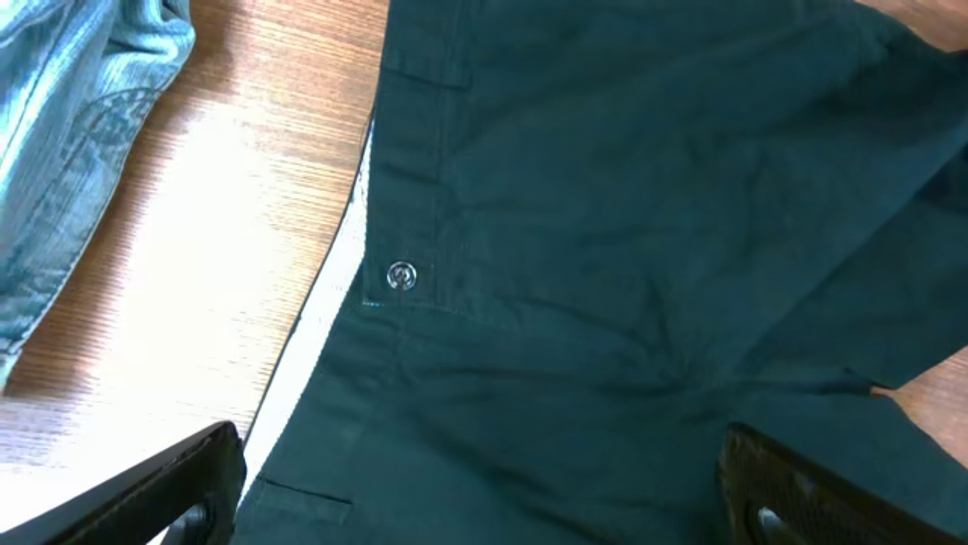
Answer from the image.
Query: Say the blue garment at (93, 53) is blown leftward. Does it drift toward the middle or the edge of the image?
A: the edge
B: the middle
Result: A
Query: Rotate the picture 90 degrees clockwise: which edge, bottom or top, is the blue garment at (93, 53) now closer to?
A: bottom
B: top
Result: B
